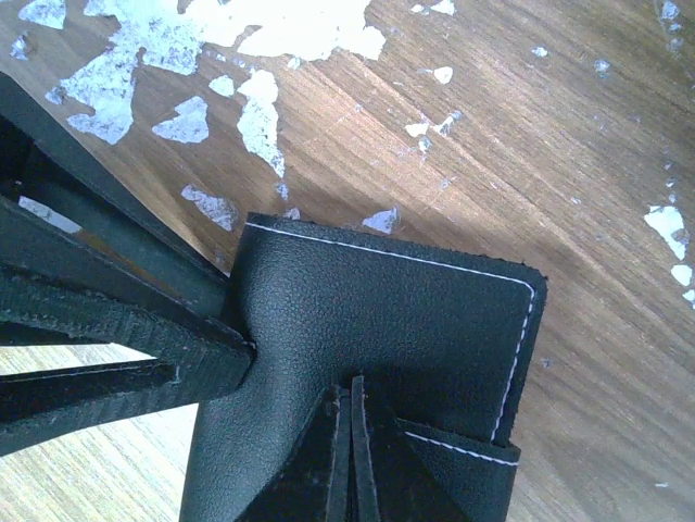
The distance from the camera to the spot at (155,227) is 10.2 cm.
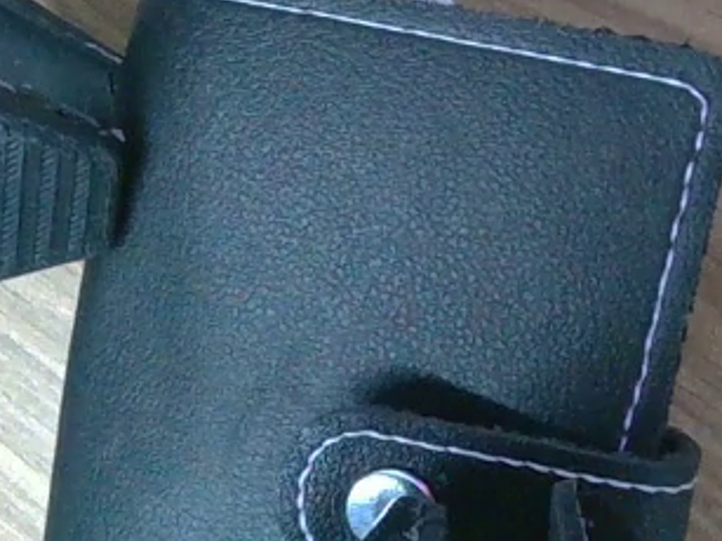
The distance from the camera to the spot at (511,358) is 9.7 cm.
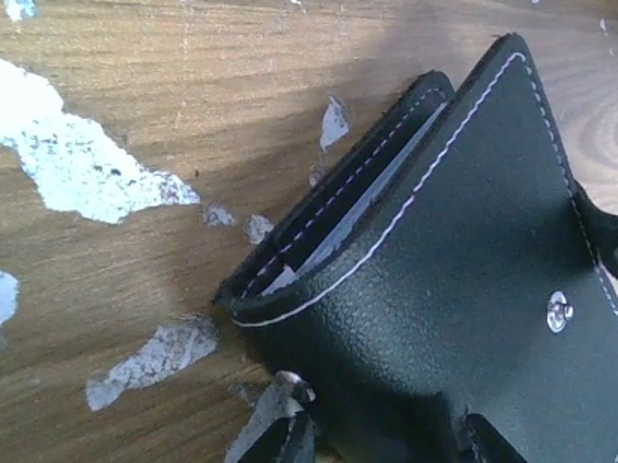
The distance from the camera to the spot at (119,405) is 8.0 cm.
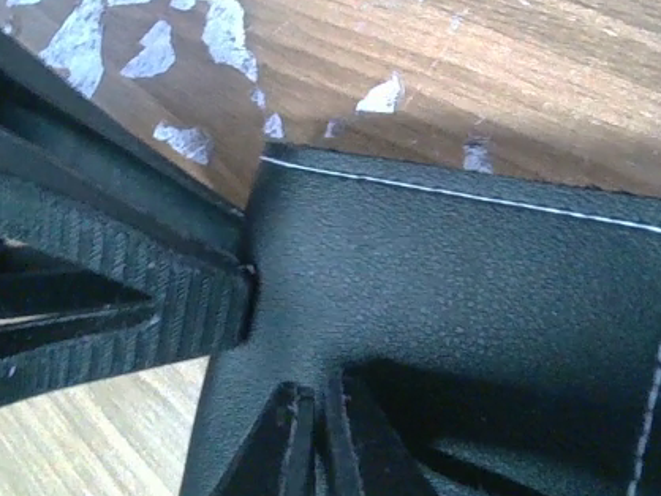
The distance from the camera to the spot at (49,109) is 11.4 cm.
